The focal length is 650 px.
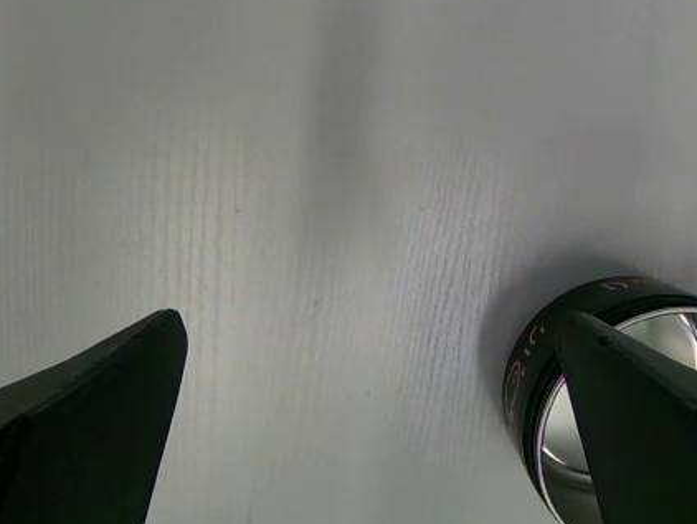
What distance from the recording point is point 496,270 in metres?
0.31

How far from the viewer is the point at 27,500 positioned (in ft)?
0.28

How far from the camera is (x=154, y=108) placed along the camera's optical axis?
291 mm

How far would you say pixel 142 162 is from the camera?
295mm

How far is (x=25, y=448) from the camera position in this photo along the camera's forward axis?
8.5 centimetres

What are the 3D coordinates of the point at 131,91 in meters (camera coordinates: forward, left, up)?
(0.289, 0.096, 0.076)

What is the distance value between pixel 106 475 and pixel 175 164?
20.6cm

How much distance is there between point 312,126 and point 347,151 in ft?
0.06

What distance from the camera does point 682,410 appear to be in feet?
0.29

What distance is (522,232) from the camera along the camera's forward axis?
1.006 ft

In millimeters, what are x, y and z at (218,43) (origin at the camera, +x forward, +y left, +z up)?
(286, 57, 97)

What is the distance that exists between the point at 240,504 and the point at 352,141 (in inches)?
7.48

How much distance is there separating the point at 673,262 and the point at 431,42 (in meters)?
0.16

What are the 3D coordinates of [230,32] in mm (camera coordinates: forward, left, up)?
(285, 52, 102)

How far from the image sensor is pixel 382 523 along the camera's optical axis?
335 mm

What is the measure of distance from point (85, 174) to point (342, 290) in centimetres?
12.8

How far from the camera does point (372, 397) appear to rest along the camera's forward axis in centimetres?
32.1

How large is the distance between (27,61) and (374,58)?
152 mm

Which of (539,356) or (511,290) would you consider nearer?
(539,356)
